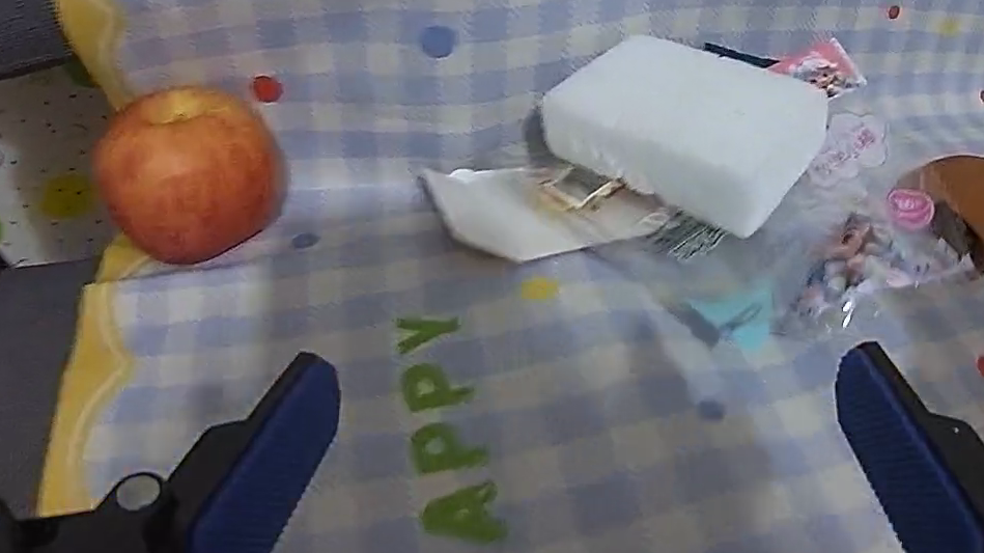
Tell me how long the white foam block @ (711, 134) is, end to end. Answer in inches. Approx. 4.1in
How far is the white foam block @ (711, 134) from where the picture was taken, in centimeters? Approx. 24.1cm
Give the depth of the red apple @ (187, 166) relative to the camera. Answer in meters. Approx. 0.209m
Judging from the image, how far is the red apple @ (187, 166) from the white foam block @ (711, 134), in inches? Approx. 8.0in
